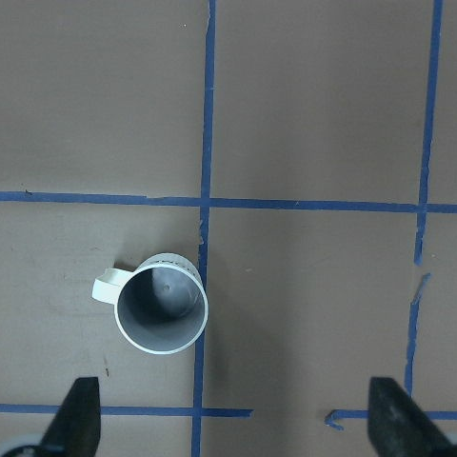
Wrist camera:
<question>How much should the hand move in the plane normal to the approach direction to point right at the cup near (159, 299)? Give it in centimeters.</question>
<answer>left: 5.4 centimeters, then down: 5.4 centimeters</answer>
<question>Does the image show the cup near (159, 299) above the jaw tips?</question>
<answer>yes</answer>
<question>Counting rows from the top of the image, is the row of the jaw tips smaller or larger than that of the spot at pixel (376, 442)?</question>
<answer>smaller</answer>
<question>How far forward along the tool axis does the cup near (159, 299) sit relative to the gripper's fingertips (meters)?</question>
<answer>approx. 0.325 meters</answer>
